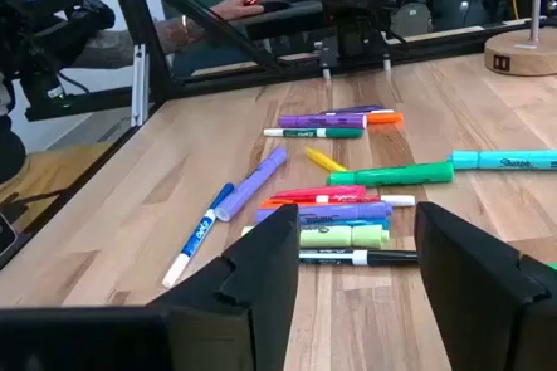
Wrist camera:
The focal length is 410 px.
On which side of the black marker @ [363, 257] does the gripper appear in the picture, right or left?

Left.

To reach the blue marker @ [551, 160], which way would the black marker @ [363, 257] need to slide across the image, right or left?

Right.

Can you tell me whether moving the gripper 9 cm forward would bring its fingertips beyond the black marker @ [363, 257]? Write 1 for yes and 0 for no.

0

